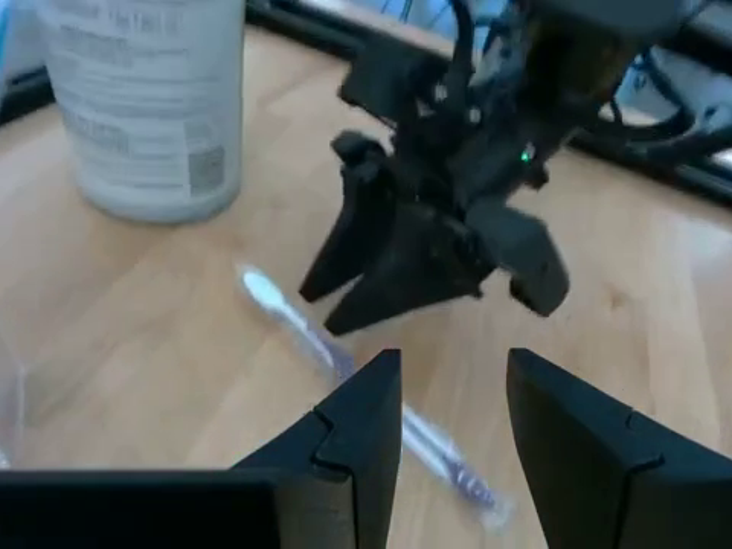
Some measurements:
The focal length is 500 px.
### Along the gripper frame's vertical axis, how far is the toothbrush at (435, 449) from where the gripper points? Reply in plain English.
It's 11.2 cm down.

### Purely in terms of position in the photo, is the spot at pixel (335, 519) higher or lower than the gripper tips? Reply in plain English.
In the photo, the spot at pixel (335, 519) appears lower than the gripper tips.

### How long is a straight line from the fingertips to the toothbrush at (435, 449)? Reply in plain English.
My estimate: 15.7 cm.

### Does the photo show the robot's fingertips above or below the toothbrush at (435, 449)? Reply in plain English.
In the photo, the robot's fingertips are above the toothbrush at (435, 449).

